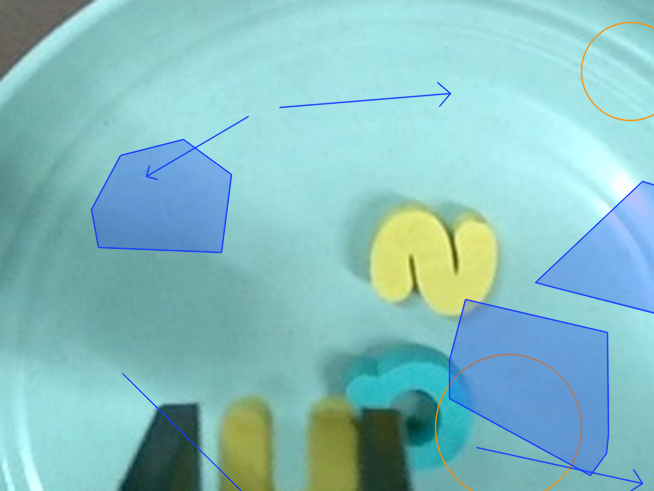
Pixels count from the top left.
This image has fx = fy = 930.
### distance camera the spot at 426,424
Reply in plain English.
197 mm.

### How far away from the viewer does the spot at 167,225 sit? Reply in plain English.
The depth is 189 mm.

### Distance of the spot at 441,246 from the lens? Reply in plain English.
Estimated at 185 mm.

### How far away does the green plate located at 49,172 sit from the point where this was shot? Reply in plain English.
It's 177 mm away.

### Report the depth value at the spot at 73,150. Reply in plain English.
Maybe 176 mm.

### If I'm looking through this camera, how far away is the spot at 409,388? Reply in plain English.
192 mm, roughly.

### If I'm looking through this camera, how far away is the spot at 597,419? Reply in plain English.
Roughly 200 mm from the viewpoint.

